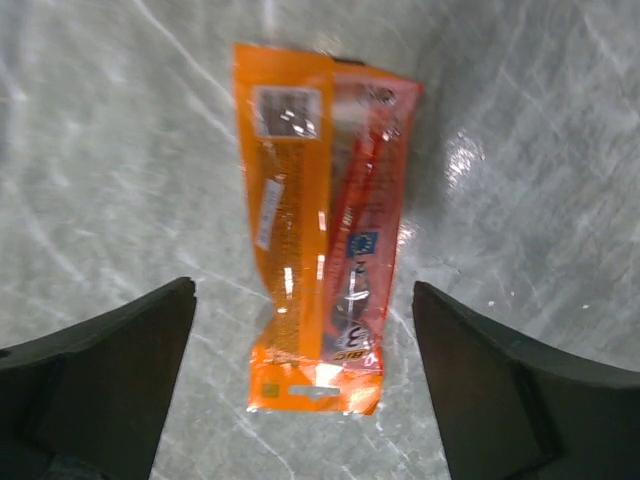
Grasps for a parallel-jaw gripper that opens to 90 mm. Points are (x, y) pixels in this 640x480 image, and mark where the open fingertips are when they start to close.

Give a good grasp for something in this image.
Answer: [[248, 254], [408, 272]]

